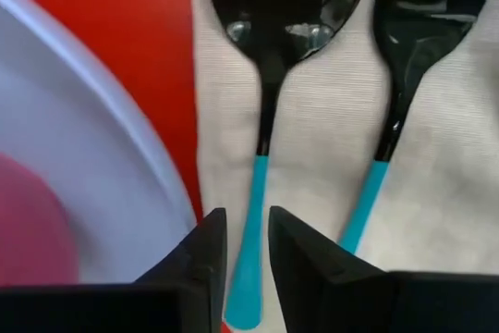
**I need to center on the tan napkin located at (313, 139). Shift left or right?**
right

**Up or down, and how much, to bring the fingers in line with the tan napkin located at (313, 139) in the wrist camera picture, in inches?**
1.1 inches up

